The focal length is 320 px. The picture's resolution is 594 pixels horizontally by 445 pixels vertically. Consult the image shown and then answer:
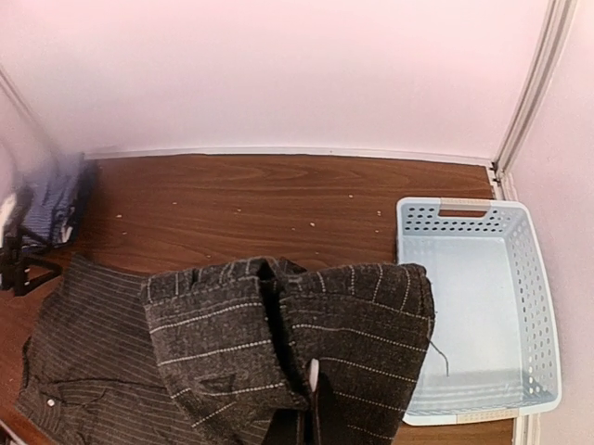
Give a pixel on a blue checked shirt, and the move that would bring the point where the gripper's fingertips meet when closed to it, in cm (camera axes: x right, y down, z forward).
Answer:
(51, 199), offset (-56.2, -10.1, 45.8)

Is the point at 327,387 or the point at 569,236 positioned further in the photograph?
the point at 569,236

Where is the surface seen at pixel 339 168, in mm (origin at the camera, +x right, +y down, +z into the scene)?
(71, -98, 585)

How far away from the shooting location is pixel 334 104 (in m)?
0.544

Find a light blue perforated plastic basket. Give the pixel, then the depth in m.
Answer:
(464, 209), 0.412 m

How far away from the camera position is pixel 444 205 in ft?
1.360

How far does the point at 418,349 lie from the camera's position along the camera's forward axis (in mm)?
96

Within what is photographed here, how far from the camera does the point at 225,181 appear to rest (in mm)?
604

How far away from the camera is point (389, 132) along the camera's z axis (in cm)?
57.3

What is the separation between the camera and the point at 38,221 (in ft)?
1.725

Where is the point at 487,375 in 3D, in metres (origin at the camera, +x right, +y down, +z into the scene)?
(0.256, 0.212, 0.344)

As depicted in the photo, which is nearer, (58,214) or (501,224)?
(501,224)

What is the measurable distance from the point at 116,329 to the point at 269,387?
1.631ft

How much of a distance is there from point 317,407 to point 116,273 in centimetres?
55.8

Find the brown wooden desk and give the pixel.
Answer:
(232, 199)

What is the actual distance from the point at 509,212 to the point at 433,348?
0.229 meters

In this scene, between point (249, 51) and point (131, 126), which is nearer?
point (249, 51)

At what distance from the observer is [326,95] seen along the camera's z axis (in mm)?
533

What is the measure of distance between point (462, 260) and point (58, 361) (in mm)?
715

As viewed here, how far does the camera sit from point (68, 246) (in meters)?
0.569
